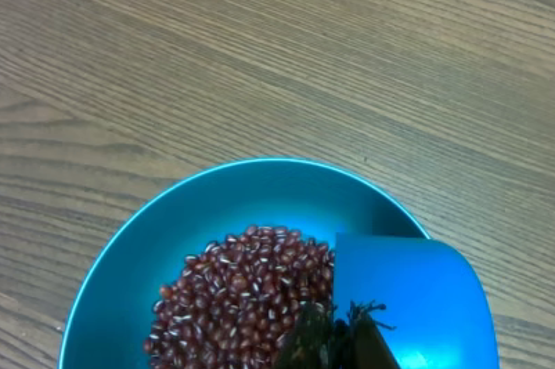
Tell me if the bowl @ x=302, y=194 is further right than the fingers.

Nope.

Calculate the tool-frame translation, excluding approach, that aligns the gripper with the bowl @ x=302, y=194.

Left: 2.4 cm, then down: 3.8 cm.

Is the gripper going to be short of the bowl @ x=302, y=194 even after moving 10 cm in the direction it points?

Yep.

